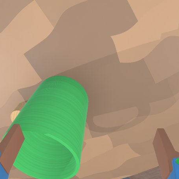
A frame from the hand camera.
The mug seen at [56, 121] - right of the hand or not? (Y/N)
N.

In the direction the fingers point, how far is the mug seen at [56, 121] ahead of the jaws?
Around 1.7 cm.

